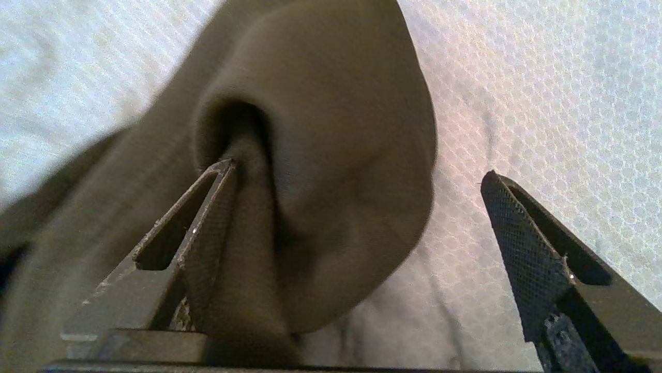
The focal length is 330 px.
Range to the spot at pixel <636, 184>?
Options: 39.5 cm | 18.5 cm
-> 18.5 cm
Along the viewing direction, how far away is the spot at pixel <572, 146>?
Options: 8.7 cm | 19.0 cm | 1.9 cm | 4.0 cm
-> 19.0 cm
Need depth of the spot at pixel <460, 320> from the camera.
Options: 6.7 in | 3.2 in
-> 6.7 in
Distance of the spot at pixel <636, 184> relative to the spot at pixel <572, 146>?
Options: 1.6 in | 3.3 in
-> 1.6 in
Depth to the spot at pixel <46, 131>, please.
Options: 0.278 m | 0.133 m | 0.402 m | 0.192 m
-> 0.192 m
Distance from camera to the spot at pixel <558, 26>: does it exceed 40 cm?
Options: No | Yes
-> No
